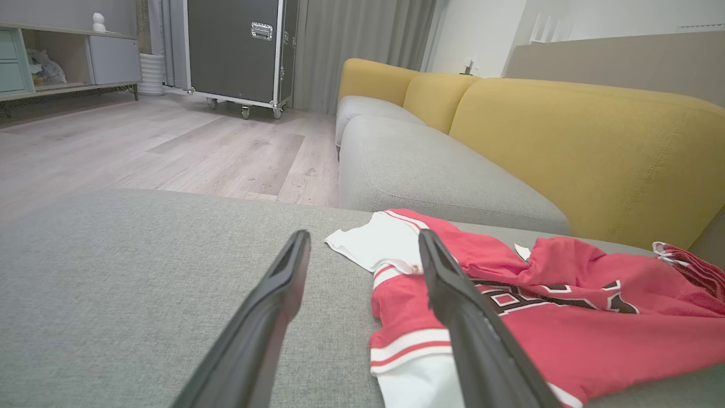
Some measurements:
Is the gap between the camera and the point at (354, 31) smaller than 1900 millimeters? no
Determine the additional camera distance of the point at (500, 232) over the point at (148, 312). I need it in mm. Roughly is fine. 253 millimeters
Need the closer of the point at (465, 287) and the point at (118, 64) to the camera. the point at (465, 287)
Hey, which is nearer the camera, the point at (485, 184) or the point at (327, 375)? the point at (327, 375)
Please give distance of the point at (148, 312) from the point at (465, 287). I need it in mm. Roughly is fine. 221 millimeters
